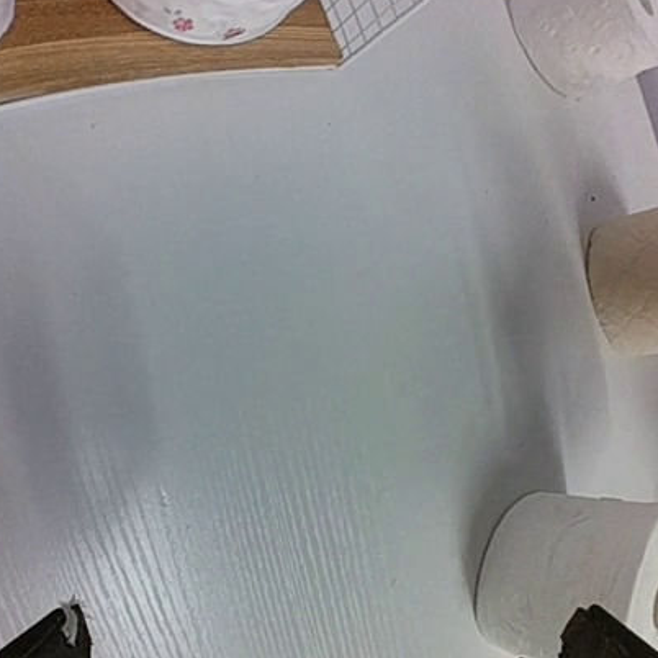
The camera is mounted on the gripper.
Operator: One statement says the plain white paper towel roll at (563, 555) is right of the image centre; another says it is left. Which should be accepted, the first or the second?
Robot: the first
Operator: Answer true or false: in the wrist camera view, the gripper is to the right of the plain white paper towel roll.
Robot: false
